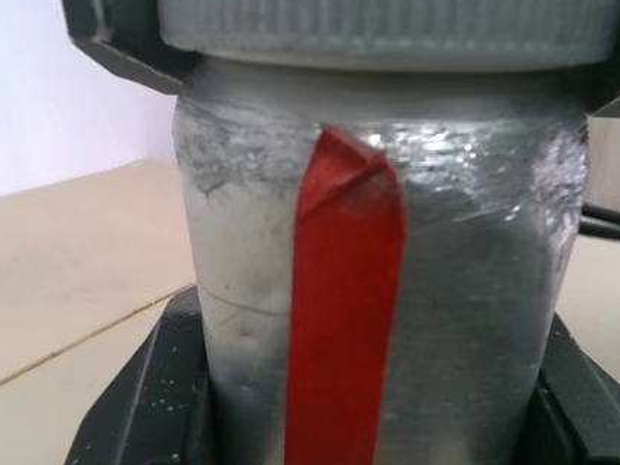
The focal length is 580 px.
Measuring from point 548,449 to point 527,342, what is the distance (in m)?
0.012

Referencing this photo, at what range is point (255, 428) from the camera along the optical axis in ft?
0.210

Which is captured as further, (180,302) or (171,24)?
(180,302)

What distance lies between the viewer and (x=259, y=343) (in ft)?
0.198

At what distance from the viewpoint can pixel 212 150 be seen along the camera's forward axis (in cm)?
6.0

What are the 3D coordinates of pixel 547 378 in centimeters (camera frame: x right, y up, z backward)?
(2.7, -1.7, -6.7)

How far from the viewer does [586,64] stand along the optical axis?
6.2cm

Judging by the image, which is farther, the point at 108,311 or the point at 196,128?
the point at 108,311

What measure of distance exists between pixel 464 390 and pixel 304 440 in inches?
0.70

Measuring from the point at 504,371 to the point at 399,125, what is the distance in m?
0.028

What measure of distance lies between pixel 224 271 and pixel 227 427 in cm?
2.0

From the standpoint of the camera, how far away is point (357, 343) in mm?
57

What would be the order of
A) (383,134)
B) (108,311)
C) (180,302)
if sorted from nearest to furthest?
(383,134)
(180,302)
(108,311)

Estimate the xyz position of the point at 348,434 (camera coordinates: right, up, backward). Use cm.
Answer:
(0.4, -2.1, -6.1)

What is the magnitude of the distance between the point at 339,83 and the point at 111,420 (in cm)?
4.2

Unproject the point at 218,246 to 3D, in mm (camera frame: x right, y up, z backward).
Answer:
(-9, -1, -61)

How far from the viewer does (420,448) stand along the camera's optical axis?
0.062 m

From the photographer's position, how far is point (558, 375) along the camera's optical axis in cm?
6.7

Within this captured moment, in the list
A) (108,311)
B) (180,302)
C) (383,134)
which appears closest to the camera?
(383,134)

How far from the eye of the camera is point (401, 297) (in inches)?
2.21

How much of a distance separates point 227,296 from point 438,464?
0.097 ft

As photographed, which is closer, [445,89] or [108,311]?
[445,89]

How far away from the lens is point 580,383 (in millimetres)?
66
